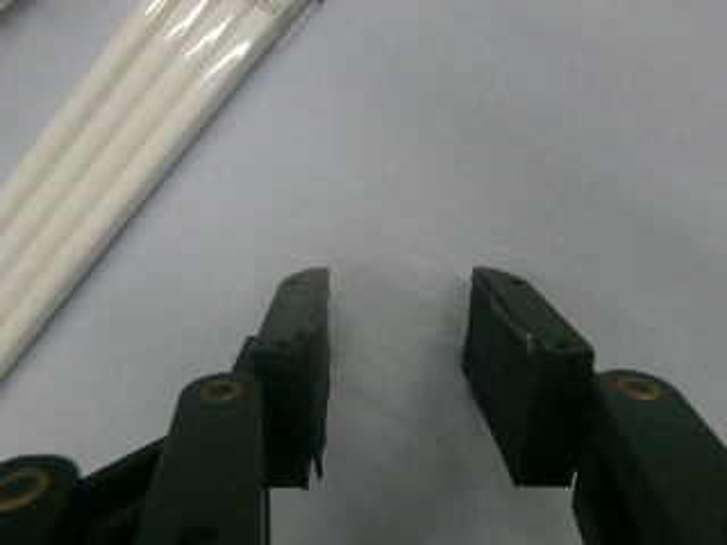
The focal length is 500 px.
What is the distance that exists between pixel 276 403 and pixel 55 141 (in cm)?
8.8

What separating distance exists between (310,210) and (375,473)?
0.06 m

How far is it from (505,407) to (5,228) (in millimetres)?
112

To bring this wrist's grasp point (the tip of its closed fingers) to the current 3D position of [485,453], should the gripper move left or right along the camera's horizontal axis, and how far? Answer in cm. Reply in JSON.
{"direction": "right", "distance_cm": 2.0}

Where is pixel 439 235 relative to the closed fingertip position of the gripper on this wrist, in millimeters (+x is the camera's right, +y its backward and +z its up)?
(11, 0, 15)

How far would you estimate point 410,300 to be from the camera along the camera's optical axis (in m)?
0.11

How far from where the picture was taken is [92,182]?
11.0 cm

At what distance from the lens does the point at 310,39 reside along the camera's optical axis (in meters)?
0.12

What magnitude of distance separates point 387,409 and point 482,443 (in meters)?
0.02

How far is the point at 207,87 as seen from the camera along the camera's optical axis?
4.40 inches

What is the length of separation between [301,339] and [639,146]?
0.10m

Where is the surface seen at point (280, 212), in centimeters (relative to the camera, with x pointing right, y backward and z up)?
(-1.9, -11.3, 1.4)

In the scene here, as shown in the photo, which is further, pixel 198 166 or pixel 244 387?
pixel 198 166

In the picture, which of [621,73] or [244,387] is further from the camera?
[621,73]

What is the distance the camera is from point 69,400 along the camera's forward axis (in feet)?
0.35

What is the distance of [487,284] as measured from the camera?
8.6 cm

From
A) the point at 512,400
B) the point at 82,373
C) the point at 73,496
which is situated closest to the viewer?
the point at 73,496

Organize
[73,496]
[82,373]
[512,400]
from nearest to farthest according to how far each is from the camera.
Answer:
1. [73,496]
2. [512,400]
3. [82,373]

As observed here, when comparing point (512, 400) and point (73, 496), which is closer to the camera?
point (73, 496)

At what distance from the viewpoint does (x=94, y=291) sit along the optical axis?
110mm

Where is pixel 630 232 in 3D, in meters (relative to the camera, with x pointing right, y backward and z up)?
(0.061, -0.114, 0.009)

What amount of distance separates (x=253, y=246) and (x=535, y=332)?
0.07 meters

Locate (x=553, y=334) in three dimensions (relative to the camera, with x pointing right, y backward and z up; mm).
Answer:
(27, -70, -9)

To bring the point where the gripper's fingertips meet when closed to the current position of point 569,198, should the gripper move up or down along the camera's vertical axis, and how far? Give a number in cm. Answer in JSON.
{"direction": "up", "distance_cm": 2.4}

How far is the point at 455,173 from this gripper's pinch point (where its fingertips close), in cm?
3.3

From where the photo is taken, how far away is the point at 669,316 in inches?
4.38

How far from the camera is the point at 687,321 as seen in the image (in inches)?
4.37
